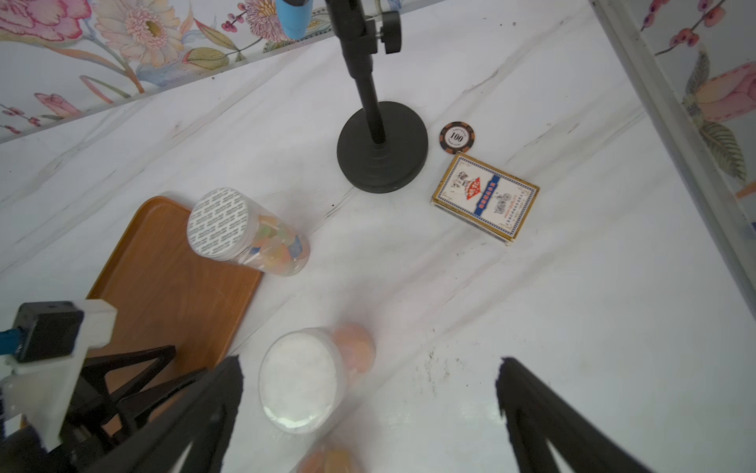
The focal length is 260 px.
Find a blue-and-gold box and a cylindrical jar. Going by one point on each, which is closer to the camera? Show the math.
Blue-and-gold box: pixel (484, 196), depth ≈ 26.8 cm
Cylindrical jar: pixel (219, 222), depth ≈ 20.3 cm
Comparison: 20.3 < 26.8
Closer: cylindrical jar
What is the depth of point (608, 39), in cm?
30.6
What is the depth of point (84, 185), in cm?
42.1
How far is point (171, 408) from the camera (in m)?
0.070
